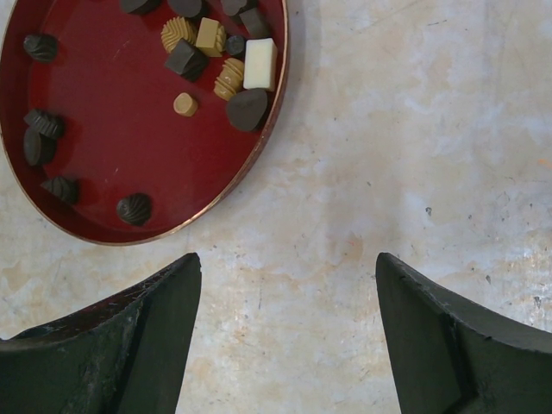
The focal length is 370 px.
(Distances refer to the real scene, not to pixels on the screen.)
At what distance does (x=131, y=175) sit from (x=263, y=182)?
0.418 feet

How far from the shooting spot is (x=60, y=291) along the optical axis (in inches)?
14.56

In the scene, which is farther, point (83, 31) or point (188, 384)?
point (83, 31)

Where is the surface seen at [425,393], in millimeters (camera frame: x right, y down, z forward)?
(38, 48, 92)

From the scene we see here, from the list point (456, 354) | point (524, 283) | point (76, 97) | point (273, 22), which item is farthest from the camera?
point (76, 97)

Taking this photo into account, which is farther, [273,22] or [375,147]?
[273,22]

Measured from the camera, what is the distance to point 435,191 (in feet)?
0.797

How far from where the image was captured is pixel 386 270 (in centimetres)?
13.3

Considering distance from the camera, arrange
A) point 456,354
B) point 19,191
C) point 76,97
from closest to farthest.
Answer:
point 456,354 < point 76,97 < point 19,191

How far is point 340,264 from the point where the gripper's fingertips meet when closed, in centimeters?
12.5

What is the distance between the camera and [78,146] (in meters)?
0.365

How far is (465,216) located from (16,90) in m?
0.427

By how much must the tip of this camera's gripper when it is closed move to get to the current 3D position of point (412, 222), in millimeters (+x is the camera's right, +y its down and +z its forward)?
(88, -11, 99)

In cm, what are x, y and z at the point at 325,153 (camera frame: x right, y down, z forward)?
(3.7, -4.0, 27.4)

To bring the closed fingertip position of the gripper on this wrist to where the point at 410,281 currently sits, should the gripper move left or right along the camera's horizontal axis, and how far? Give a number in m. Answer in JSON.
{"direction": "right", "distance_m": 0.035}

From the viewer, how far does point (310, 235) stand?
27.5cm

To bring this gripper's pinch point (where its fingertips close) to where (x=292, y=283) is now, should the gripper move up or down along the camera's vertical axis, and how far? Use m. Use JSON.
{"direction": "down", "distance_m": 0.036}

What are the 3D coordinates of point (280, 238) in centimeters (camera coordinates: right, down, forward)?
(0.4, 2.4, 28.4)

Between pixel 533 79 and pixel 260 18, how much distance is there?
0.624 feet

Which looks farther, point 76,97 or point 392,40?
point 76,97

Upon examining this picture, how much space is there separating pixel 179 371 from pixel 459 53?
0.818 ft

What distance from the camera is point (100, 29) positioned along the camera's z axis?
0.361m

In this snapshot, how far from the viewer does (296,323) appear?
27.6cm

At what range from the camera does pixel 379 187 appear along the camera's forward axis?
25.8 cm

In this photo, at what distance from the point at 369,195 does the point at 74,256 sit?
0.284m

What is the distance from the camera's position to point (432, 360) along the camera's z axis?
0.088 meters

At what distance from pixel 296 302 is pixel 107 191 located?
0.201m
